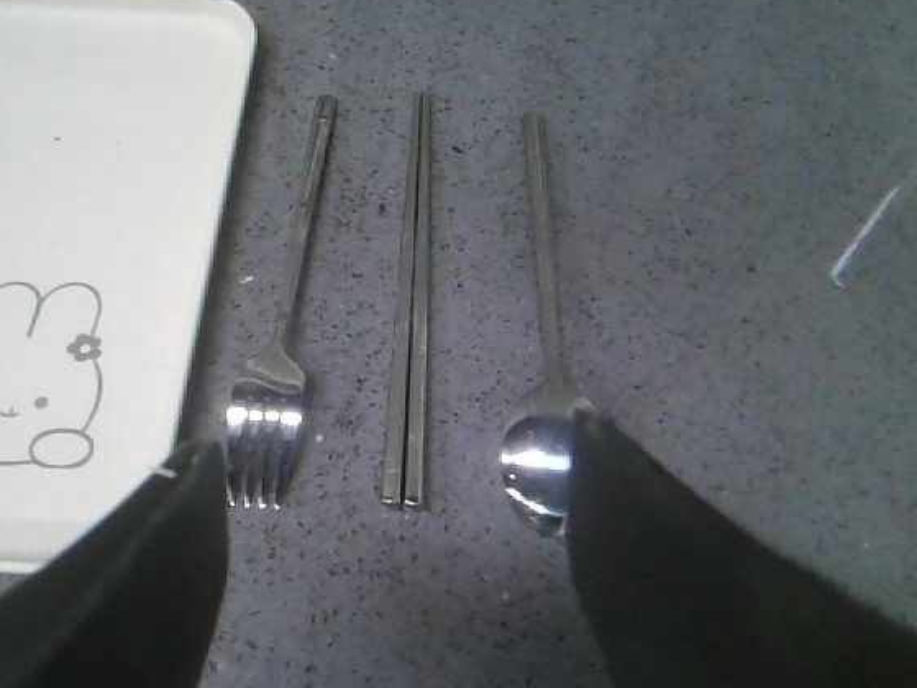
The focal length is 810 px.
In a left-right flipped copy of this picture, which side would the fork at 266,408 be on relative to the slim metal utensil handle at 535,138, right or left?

right

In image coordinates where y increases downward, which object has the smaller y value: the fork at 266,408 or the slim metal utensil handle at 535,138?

the slim metal utensil handle

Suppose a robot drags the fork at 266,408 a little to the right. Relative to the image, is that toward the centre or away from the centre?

toward the centre

